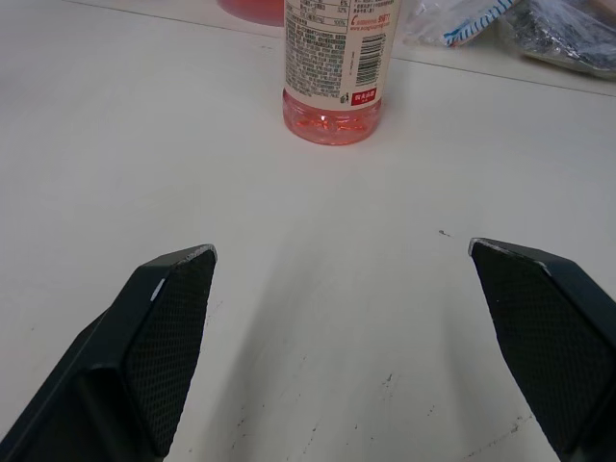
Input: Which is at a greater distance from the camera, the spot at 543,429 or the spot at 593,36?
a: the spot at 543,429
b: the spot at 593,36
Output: b
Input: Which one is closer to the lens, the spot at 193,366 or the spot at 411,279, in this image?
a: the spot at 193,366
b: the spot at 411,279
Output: a
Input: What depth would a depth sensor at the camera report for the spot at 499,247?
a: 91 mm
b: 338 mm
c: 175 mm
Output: a
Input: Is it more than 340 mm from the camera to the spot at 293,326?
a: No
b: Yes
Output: a
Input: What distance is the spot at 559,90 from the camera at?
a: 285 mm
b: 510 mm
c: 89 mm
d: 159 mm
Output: a
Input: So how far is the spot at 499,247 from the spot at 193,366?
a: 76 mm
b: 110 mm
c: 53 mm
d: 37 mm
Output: a
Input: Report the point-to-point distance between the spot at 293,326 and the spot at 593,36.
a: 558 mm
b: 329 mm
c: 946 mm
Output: b
